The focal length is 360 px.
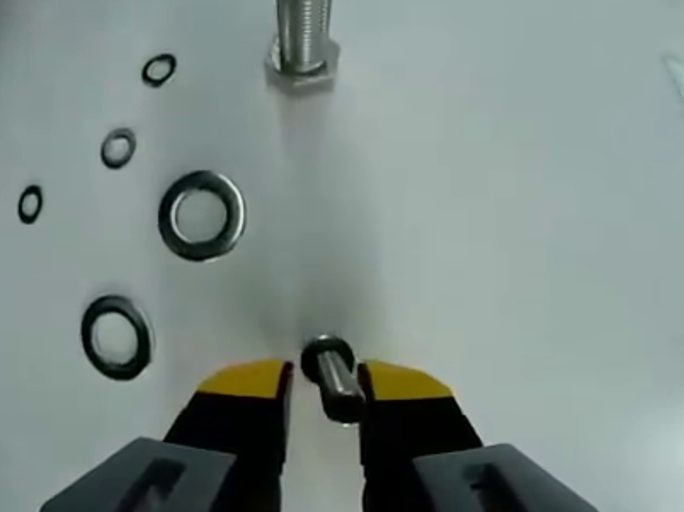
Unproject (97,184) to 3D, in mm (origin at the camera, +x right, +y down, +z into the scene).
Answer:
(-105, -28, 128)

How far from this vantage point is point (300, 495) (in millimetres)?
125

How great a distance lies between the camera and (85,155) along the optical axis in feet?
0.42

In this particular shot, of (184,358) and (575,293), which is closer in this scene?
(184,358)

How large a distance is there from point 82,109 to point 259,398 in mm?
153

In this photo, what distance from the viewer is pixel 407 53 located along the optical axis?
5.88 inches

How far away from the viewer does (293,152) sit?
13.8 centimetres

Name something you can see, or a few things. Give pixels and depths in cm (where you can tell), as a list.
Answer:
- small bolt (330,376)
- large bolt (302,12): 9.8 cm

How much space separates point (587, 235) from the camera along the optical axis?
15.0 centimetres

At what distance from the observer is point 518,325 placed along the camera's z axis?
0.14 meters

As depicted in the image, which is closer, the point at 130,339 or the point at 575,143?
the point at 130,339

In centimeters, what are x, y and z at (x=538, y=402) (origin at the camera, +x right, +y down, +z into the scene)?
(9.0, 7.0, 13.9)

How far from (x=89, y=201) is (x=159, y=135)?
43mm

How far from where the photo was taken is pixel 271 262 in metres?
0.13

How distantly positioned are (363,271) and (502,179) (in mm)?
75

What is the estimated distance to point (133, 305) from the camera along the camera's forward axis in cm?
12.5

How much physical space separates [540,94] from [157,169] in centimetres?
19.0
